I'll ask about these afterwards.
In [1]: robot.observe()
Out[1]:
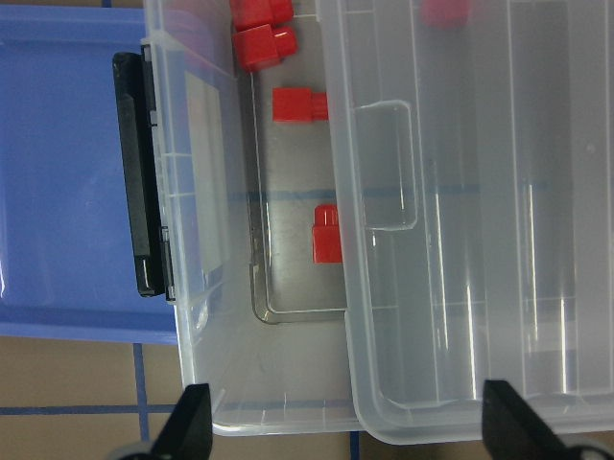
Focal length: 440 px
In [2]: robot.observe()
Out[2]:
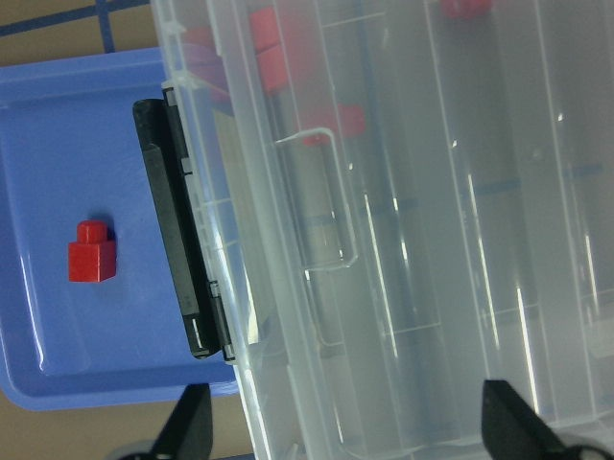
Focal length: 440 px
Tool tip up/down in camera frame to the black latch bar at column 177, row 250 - up
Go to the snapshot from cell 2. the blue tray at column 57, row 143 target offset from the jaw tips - left: 10.3 in; up: 4.4 in; forward: 11.4 in
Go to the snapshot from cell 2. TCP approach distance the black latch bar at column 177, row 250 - 5.5 in
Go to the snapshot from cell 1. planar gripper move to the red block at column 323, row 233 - left: 0.0 in; up: 1.0 in
